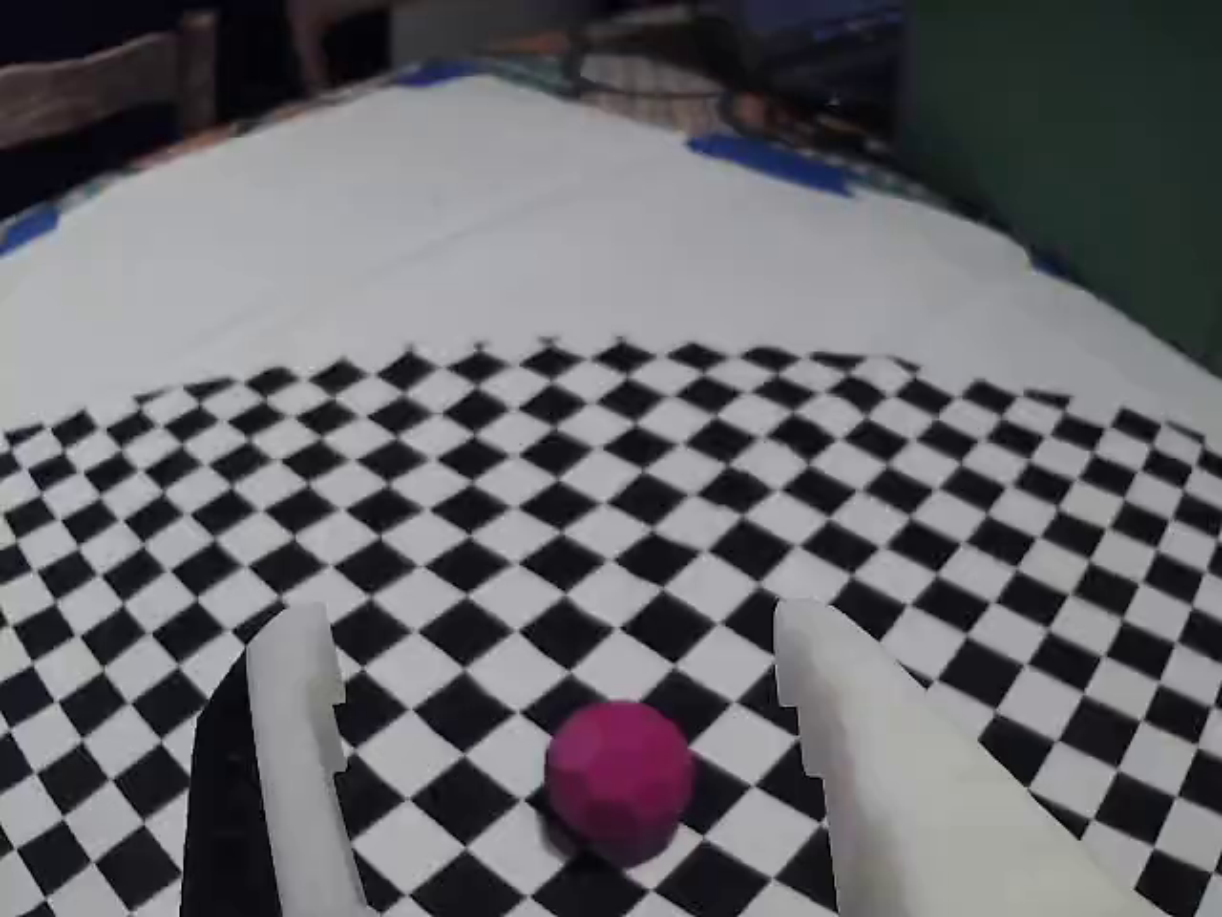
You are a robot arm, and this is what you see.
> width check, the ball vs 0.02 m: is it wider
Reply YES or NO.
YES
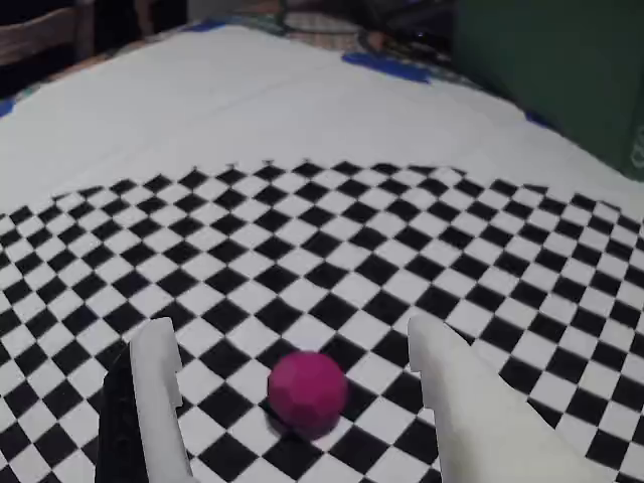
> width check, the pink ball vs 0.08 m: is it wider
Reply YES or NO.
NO
